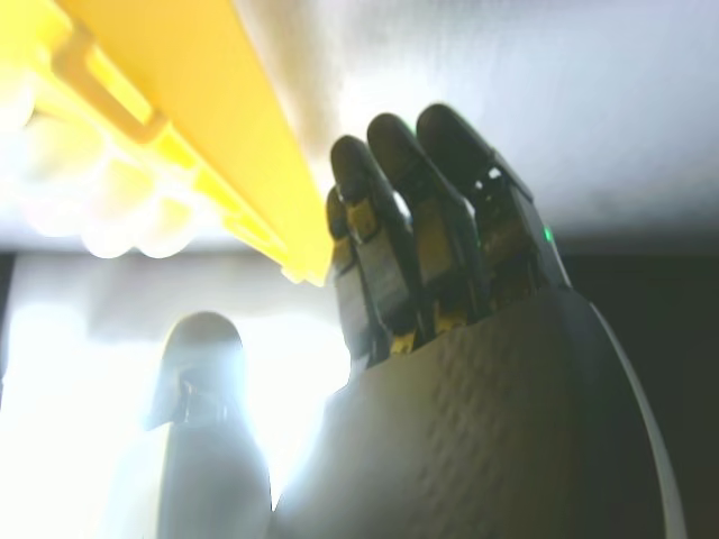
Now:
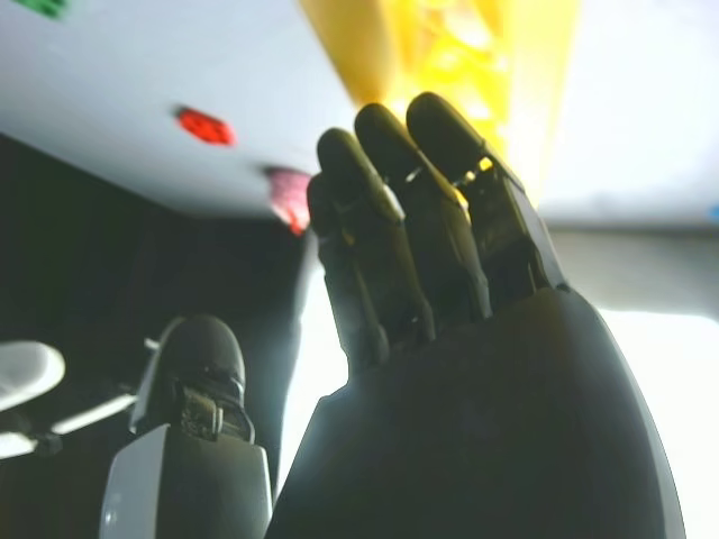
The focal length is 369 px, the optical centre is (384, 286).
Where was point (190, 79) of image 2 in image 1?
out of view
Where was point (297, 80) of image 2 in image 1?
out of view
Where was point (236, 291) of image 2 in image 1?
out of view
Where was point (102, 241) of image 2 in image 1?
out of view
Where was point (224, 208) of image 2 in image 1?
out of view
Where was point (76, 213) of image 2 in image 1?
out of view
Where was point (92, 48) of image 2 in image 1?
out of view
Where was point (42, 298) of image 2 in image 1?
out of view
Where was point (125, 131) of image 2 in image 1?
out of view
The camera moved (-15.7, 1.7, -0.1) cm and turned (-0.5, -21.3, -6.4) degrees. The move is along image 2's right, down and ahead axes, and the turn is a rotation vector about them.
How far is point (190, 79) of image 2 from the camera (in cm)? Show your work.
Match in image 1: out of view, so can't triangulate
Estimated depth ~ 30.4 cm
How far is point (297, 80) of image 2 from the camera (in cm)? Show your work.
Match in image 1: out of view, so can't triangulate
Estimated depth ~ 28.3 cm
